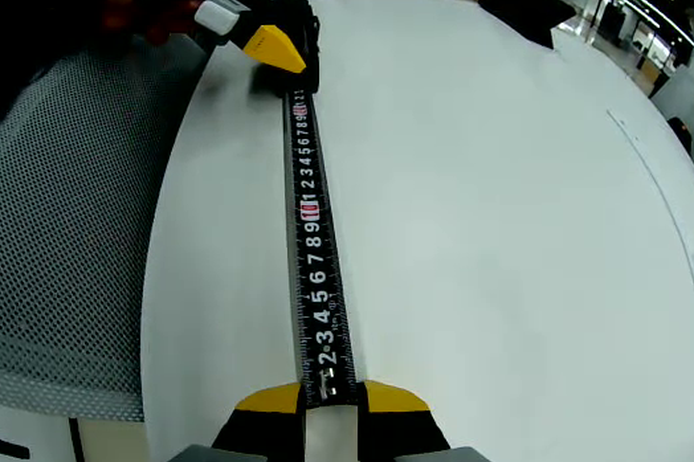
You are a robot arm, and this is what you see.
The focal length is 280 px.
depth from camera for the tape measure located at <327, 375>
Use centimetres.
approximately 10.7 centimetres
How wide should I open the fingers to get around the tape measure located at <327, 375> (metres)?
approximately 0.022 metres
